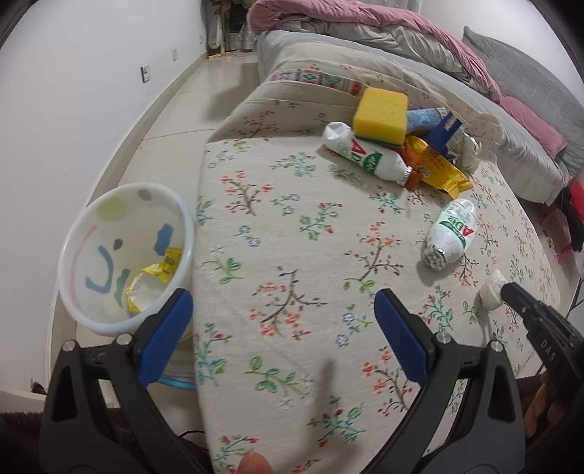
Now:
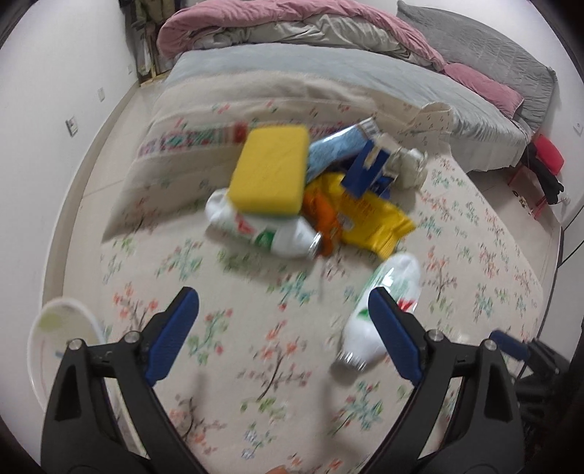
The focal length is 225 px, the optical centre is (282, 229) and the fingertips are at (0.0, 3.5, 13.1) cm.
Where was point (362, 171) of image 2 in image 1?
[443, 131]
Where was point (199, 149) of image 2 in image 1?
[327, 88]
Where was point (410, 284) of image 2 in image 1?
[471, 219]
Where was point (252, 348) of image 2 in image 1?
[358, 234]
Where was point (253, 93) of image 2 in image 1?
[367, 65]
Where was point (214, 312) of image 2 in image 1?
[325, 203]
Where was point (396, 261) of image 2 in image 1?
[460, 202]
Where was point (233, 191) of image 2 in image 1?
[359, 116]
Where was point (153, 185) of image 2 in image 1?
[283, 102]
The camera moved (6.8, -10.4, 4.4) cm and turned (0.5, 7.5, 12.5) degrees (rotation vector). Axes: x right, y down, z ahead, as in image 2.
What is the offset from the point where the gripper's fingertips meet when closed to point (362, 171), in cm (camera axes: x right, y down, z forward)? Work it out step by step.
Same point in image 1: (443, 131)
Lens distortion: too large to triangulate
Depth by eye ≈ 18.5 cm
Right of the camera ≈ 7.0 cm
Down from the camera ≈ -5.1 cm
From the fingertips = (right, down, depth) - fingertips = (7.0, -5.1, 18.5) - (0.0, 3.5, 13.1) = (7.0, -8.6, 5.4) cm
Would closing now pinch that exact spot? no
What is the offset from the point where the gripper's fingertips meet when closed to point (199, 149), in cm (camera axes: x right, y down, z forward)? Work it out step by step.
Same point in image 1: (327, 88)
Lens distortion: too large to triangulate
Depth by eye ≈ 20.7 cm
Right of the camera ≈ -8.4 cm
Down from the camera ≈ -8.2 cm
From the fingertips = (right, down, depth) - fingertips = (-8.4, -8.2, 20.7) - (0.0, 3.5, 13.1) = (-8.4, -11.7, 7.6) cm
Would closing now pinch that exact spot? no
